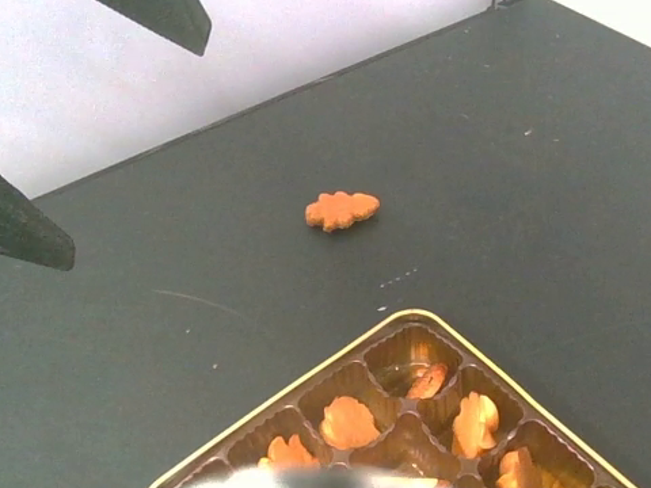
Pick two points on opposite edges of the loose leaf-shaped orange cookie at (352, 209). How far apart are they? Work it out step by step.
Real size ≈ 5.7 cm
Opposite edges: (305, 215), (379, 206)
Size in the image = √((379 − 305)² + (215 − 206)²) = 75 px
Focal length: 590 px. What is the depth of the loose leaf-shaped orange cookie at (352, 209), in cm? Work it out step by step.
Distance = focal length × real size / size in the image = 590 × 5.7 / 75 = 44.8 cm
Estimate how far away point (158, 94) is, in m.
0.576
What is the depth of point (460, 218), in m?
0.447
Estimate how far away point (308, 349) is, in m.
0.382
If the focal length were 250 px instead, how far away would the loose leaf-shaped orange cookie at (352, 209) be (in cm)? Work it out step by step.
Distance = focal length × real size / size in the image = 250 × 5.7 / 75 = 19.0 cm
